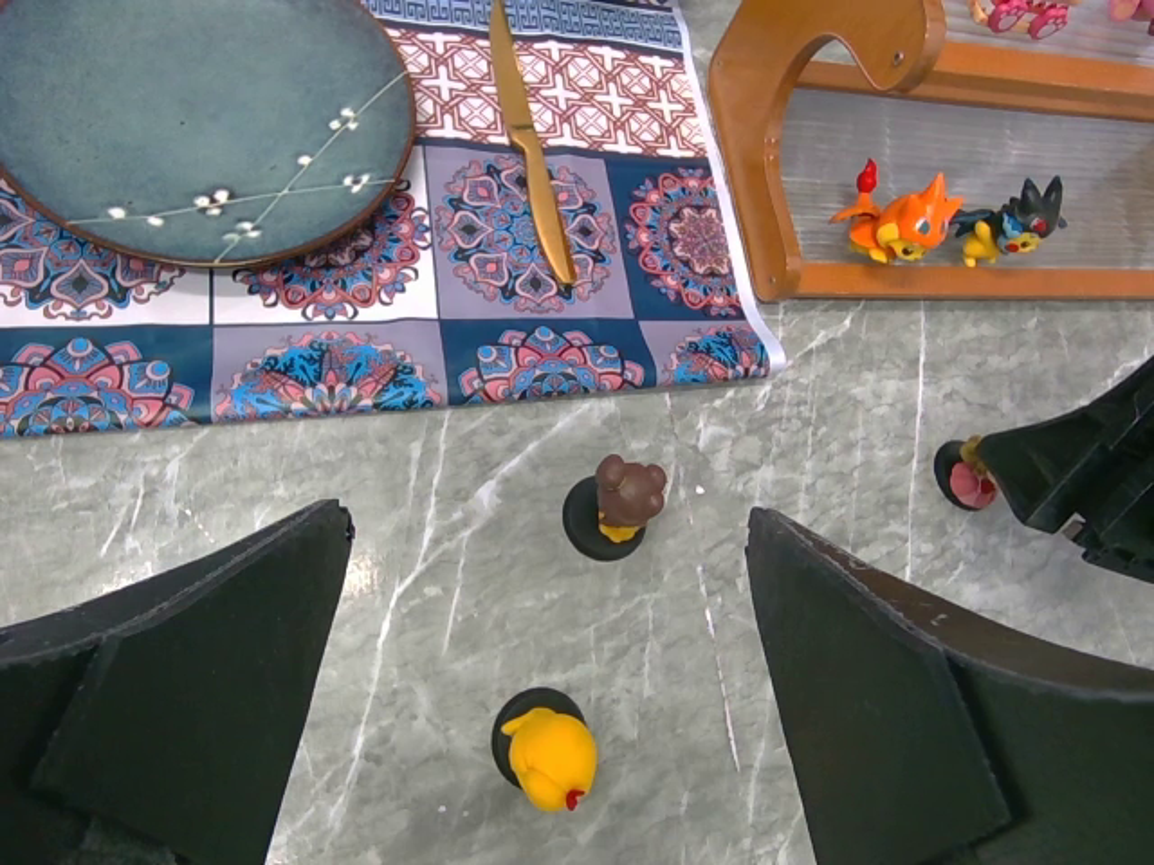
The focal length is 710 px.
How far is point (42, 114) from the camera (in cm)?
35.2
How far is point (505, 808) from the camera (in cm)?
32.9
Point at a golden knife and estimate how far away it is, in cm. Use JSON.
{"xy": [511, 85], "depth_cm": 45.0}
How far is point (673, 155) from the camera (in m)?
0.470
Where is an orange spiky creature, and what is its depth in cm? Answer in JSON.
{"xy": [904, 229], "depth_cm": 41.0}
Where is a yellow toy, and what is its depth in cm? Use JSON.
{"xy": [543, 739], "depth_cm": 29.3}
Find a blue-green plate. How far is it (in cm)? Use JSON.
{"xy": [222, 134], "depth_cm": 38.3}
